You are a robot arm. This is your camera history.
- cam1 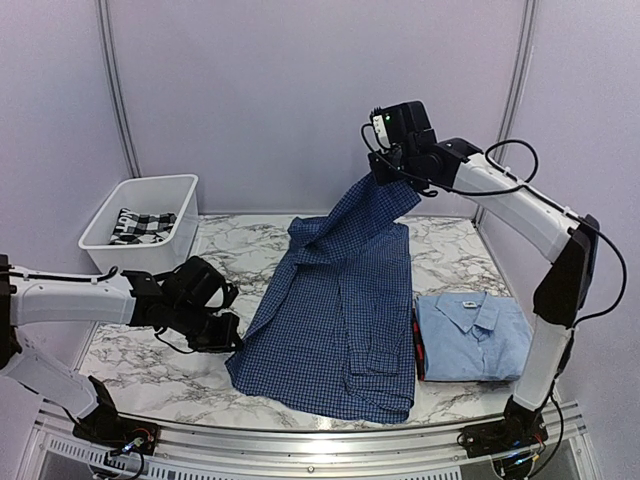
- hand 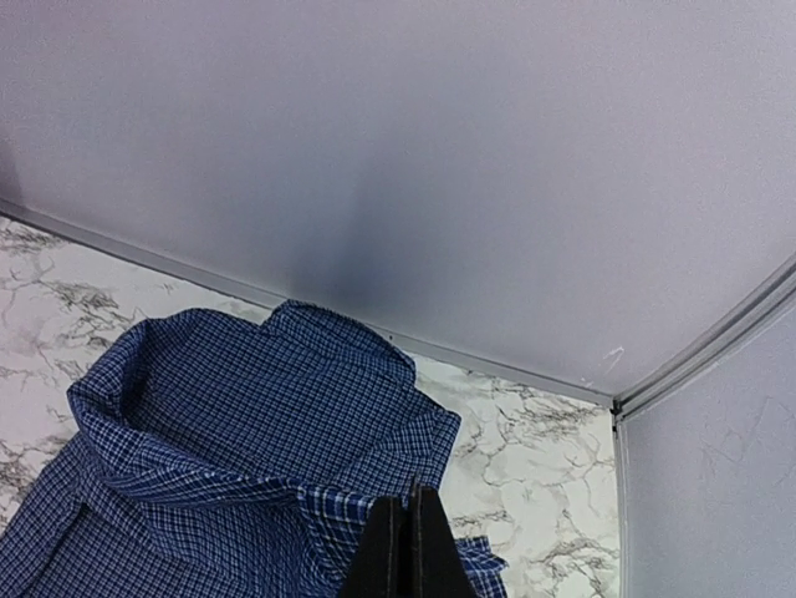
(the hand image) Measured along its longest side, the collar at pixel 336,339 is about 0.17 metres.
